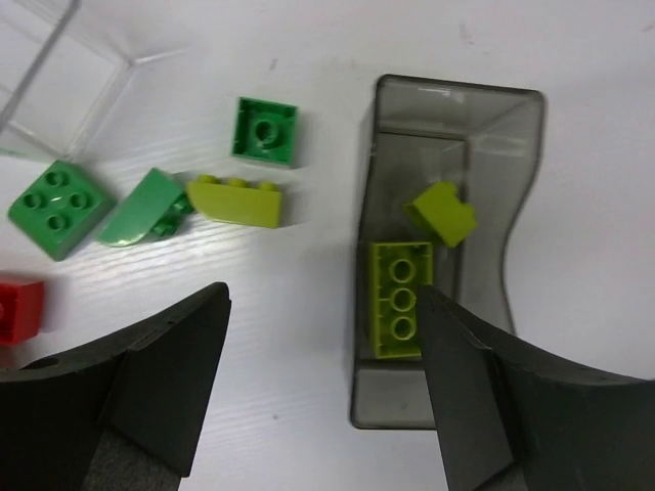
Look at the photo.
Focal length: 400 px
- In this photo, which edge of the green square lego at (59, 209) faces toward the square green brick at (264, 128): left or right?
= right
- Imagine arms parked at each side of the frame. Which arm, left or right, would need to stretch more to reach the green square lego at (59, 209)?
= right
